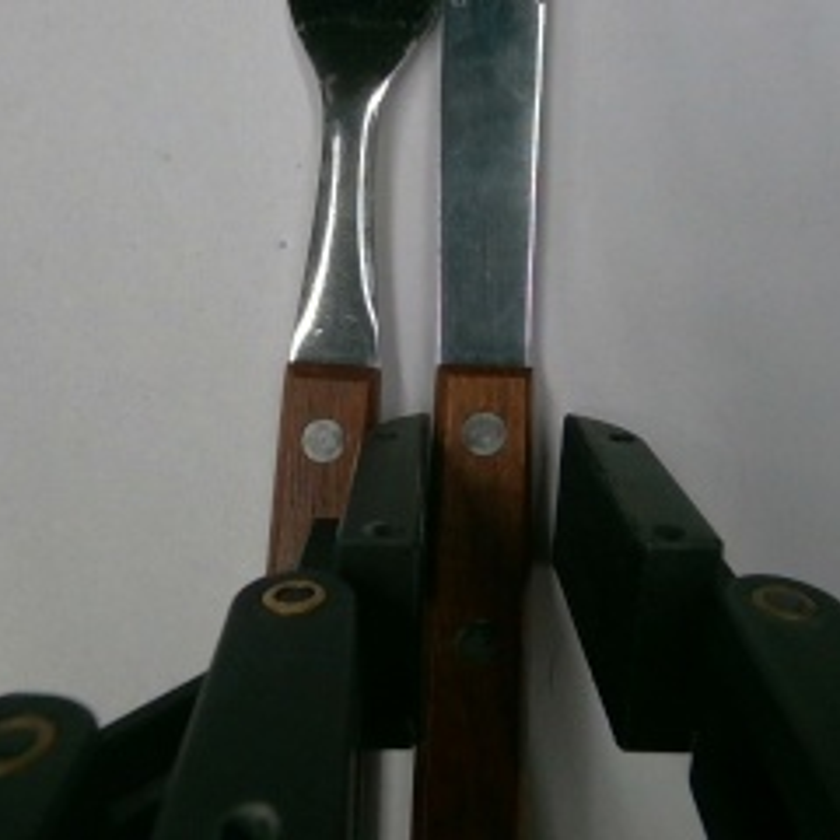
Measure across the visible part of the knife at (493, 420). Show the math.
Physical size ~ 1.1 cm
Edge pixels: (435, 418), (530, 422)
Size in the image = sqrt((530 - 435)**2 + (422 - 418)**2) = 95 px
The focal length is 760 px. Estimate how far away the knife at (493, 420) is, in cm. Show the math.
Distance = focal length * physical size / size in the image = 760 * 1.1 / 95 = 8.8 cm
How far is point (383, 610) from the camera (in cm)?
6.8
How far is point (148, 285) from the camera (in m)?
0.11
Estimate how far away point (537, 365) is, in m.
0.11
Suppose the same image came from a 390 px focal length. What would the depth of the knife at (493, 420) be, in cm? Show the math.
Distance = focal length * physical size / size in the image = 390 * 1.1 / 95 = 4.5 cm
